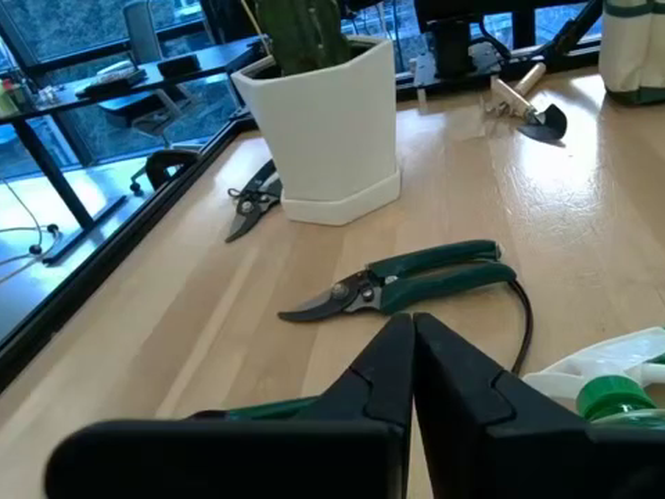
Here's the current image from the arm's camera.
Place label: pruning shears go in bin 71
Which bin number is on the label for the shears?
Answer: The label says the shears go in bin 71.
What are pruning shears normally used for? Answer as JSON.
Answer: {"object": "pruning shears", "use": "cutting plant stems and small branches"}
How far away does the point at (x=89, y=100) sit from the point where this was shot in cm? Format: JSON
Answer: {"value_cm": 219.1}
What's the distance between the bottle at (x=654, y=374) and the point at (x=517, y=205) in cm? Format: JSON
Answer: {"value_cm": 19.6}
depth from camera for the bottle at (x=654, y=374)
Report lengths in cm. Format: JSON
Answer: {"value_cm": 19.0}
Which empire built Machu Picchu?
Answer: The Inca Empire
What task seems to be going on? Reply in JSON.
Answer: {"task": "handling gardening tools on a table with a robot gripper"}
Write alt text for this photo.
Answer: A black gripper reaches over a wooden table with pruning shears, a potted cactus and other gardening items.
